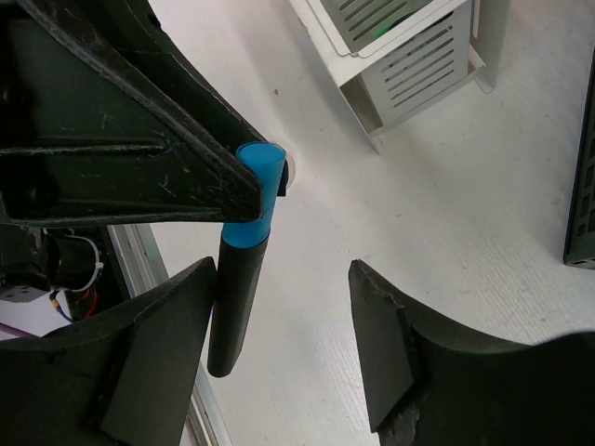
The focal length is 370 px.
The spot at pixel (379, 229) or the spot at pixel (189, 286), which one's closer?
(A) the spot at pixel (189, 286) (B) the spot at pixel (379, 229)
A
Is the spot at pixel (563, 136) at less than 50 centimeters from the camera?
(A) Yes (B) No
A
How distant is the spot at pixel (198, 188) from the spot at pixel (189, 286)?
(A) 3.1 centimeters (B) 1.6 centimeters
A
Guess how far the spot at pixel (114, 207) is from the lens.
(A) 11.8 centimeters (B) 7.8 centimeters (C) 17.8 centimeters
A
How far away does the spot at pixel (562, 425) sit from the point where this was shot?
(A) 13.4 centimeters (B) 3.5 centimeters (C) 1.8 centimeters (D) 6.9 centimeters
B
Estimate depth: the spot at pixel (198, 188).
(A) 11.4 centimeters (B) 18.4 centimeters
A
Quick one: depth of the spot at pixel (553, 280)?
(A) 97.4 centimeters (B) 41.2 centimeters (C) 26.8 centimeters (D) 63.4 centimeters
C
